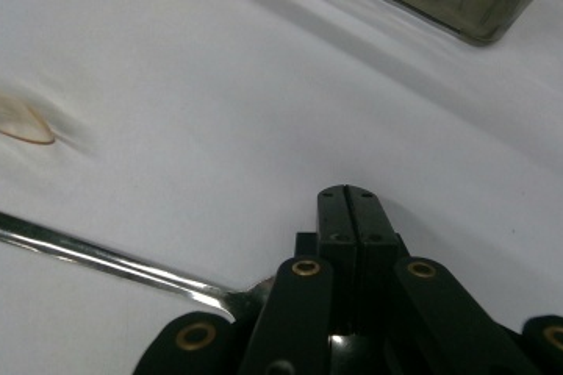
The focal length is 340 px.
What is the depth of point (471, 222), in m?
0.111
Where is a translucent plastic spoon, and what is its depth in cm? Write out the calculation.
Position in the image: (7, 114)
Edges: (9, 134), (20, 101)
Size in pixels = sqrt((20 - 9)**2 + (134 - 101)**2) = 35 px
Physical size ~ 1.2 cm
Distance = focal length * physical size / size in pixels = 340 * 1.2 / 35 = 11.7 cm
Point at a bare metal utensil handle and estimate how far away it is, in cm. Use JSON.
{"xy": [240, 303], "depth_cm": 9.3}
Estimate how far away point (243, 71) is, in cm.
12.5
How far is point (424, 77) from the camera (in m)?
0.126
